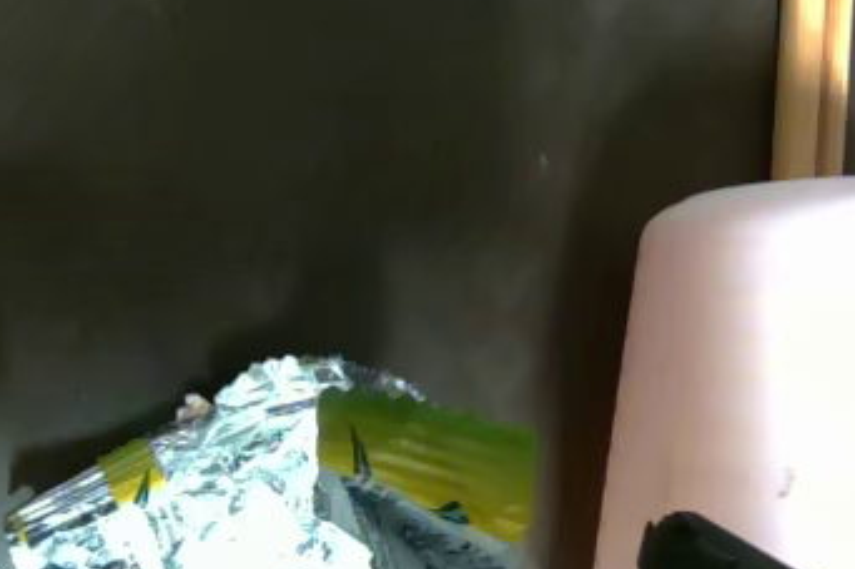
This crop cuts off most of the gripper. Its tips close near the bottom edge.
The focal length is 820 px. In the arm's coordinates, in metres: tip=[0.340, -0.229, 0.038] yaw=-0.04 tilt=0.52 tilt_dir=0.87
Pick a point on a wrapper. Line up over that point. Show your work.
Wrapper: pixel (259, 522)
Where the gripper would land: (236, 477)
Gap right in the picture: about 0.003 m
Gap up in the picture: about -0.008 m
Picture right, in the arm's axes = (cos(yaw), sin(yaw)) = (cos(-0.04), sin(-0.04)) = (0.999, -0.040)
Picture up, in the arm's axes = (-sin(yaw), cos(yaw)) = (0.040, 0.999)
Move = gap right * picture right + gap up * picture up = 0.003 * (0.999, -0.040) + (-0.008) * (0.040, 0.999) = (0.003, -0.008) m
Goal = tip + move = (0.340, -0.229) + (0.003, -0.008) = (0.343, -0.237) m
Length of the move = sqrt(0.003^2 + (-0.008)^2) = 0.009 m
Lined up to begin with (within 0.02 m)? 0.009 < 0.02, so yes
